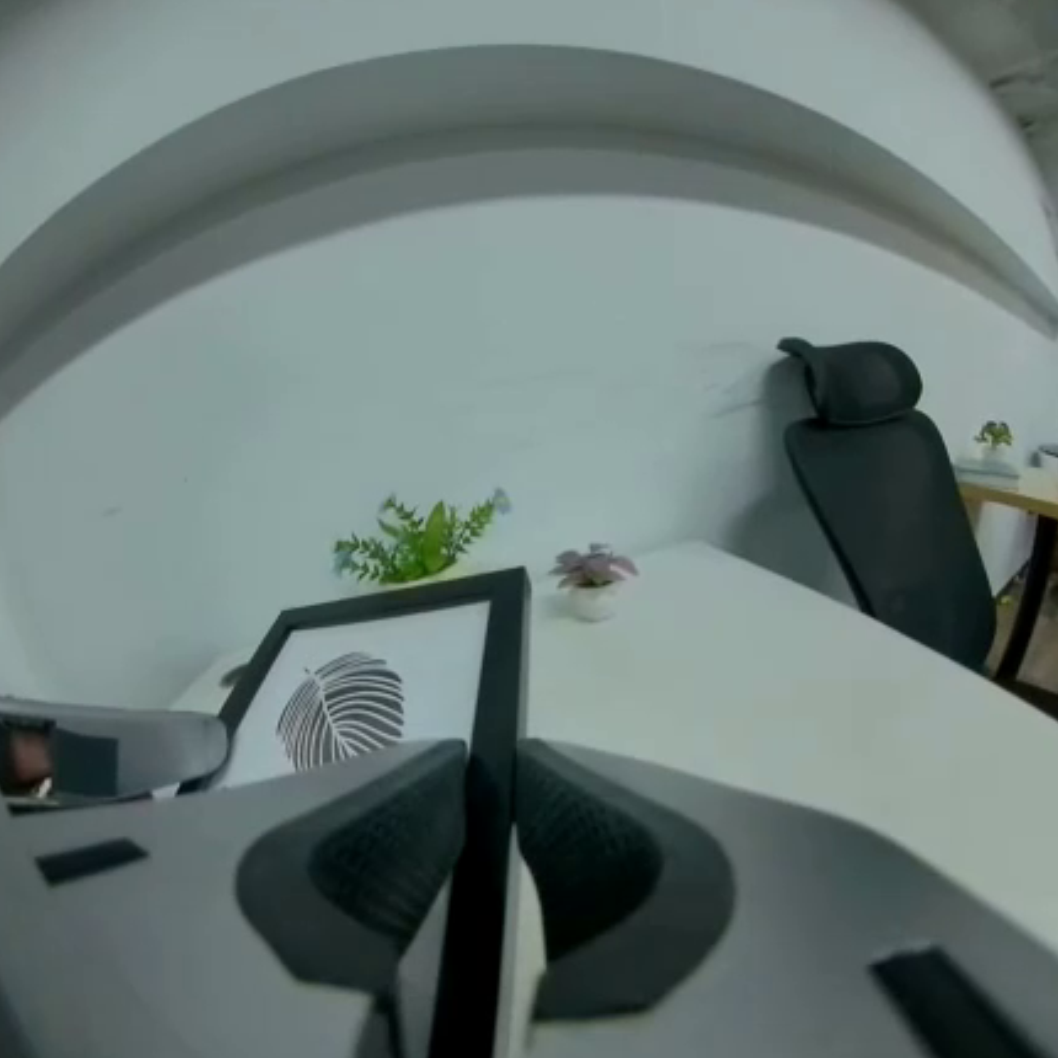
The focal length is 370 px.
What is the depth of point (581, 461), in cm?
54.1
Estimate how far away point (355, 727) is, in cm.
13.3
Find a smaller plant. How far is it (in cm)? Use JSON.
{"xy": [601, 567], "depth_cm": 38.4}
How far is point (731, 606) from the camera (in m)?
0.365
